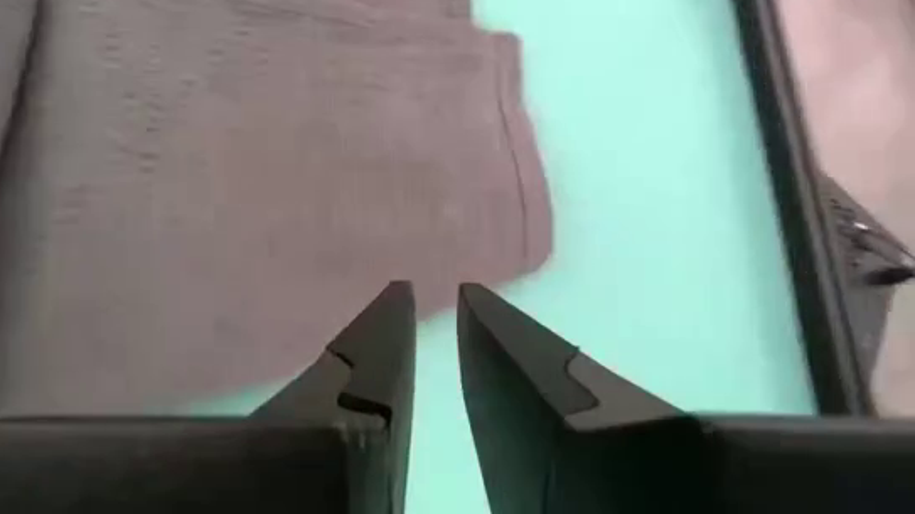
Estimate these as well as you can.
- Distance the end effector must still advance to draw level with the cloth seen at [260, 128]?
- 0.123 m
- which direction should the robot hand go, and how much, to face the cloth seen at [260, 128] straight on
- left by 0.059 m and up by 0.010 m
